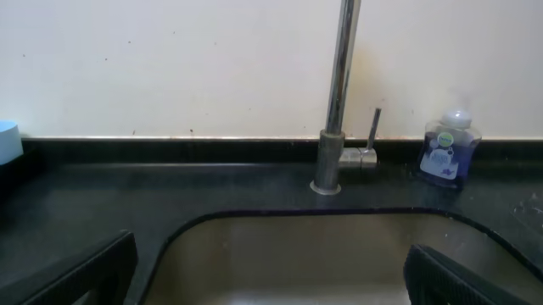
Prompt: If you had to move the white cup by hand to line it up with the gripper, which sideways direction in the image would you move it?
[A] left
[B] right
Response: [B] right

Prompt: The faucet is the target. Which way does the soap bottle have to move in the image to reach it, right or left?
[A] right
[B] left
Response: [B] left

